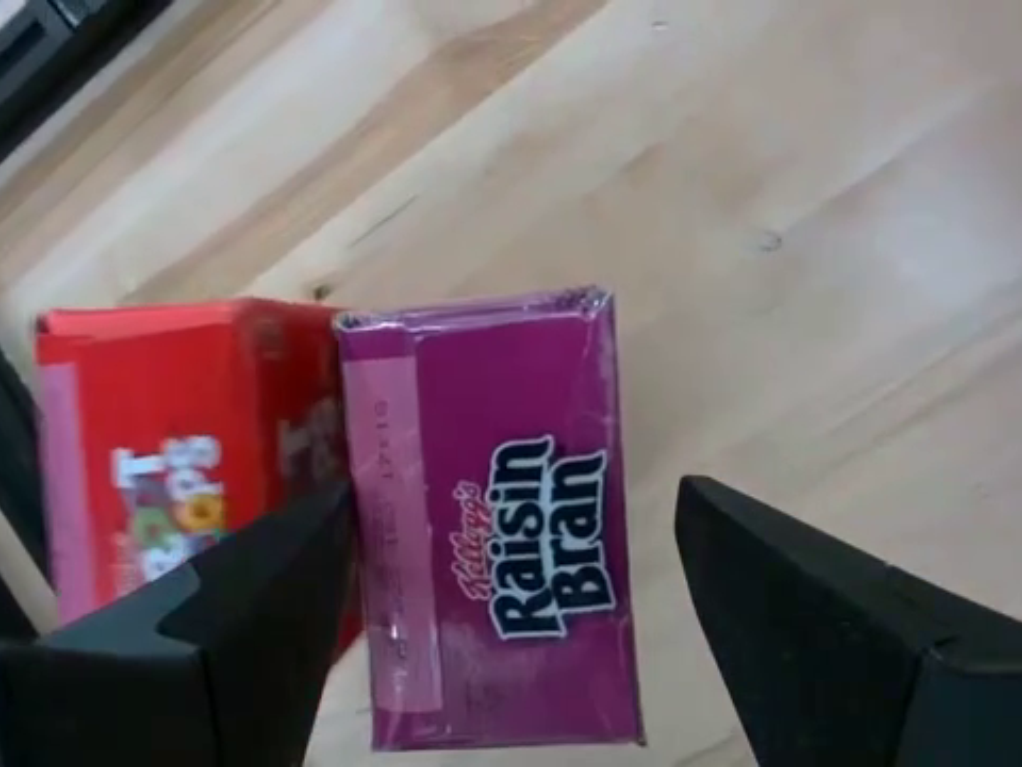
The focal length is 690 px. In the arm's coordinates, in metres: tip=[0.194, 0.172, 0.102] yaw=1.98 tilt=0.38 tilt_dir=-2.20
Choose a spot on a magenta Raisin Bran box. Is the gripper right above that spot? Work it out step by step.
Magenta Raisin Bran box: at (501, 523)
Going straight down, the gripper lands at: (526, 509)
Error right in the image ≈ -0.003 m
Error up in the image ≈ -0.001 m
Image right, in the arm's axes = (cos(yaw), sin(yaw)) = (cos(1.98), sin(1.98)) = (-0.398, 0.917)
Image up, in the arm's axes = (-sin(yaw), cos(yaw)) = (-0.917, -0.398)
Move = error right × image right + error up × image up = -0.003 × (-0.398, 0.917) + (-0.001) × (-0.917, -0.398) = (0.002, -0.002) m
Goal = tip + move = (0.194, 0.172) + (0.002, -0.002) = (0.196, 0.170) m
Distance to move = √(0.002² + (-0.002)²) = 0.003 m
Lined up (within 0.02 m)? 0.003 < 0.02, so yes
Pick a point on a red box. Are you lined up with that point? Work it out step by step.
Red box: at (171, 480)
Going straight down, the gripper lands at: (526, 509)
Error right in the image ≈ -0.057 m
Error up in the image ≈ 0.004 m
Image right, in the arm's axes = (cos(yaw), sin(yaw)) = (cos(1.98), sin(1.98)) = (-0.398, 0.917)
Image up, in the arm's axes = (-sin(yaw), cos(yaw)) = (-0.917, -0.398)
Move = error right × image right + error up × image up = -0.057 × (-0.398, 0.917) + 0.004 × (-0.917, -0.398) = (0.019, -0.054) m
Goal = tip + move = (0.194, 0.172) + (0.019, -0.054) = (0.213, 0.118) m
Distance to move = √(0.019² + (-0.054)²) = 0.057 m
Lined up (within 0.02 m)? 0.057 ≥ 0.02, so no
